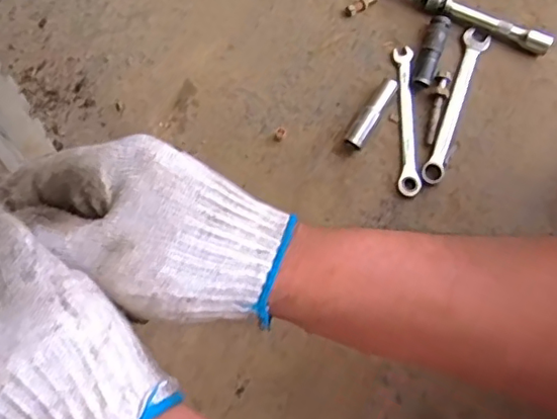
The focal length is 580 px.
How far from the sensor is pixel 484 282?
27.8cm

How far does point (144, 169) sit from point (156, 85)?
13.66 inches

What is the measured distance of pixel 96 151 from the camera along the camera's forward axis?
10.78 inches

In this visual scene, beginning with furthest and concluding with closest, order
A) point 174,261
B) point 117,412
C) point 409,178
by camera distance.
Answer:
1. point 409,178
2. point 174,261
3. point 117,412

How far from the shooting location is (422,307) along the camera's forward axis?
27.4 centimetres

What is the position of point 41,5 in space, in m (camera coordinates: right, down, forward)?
(-0.255, -0.220, 0.607)

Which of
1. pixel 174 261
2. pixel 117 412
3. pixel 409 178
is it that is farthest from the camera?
pixel 409 178

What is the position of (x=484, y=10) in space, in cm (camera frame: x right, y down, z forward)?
(22.2, -21.3, 59.9)

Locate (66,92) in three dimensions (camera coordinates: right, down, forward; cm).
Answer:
(-21.7, -12.0, 58.9)

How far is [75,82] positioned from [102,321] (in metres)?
0.415

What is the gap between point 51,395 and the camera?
8.84 inches

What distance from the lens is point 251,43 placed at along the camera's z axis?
1.994ft

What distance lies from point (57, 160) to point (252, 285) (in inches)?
4.29

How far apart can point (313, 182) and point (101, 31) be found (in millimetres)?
275

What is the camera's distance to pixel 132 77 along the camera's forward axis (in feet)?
1.926

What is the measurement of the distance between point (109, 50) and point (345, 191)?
285mm

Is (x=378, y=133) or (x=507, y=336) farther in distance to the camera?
(x=378, y=133)

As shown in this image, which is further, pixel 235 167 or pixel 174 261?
pixel 235 167

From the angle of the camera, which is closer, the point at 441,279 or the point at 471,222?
the point at 441,279

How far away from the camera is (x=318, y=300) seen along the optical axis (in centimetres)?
26.9

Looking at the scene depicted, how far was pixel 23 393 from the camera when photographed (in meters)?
0.224

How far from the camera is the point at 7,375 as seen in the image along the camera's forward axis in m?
0.223

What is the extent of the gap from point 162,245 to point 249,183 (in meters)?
0.324
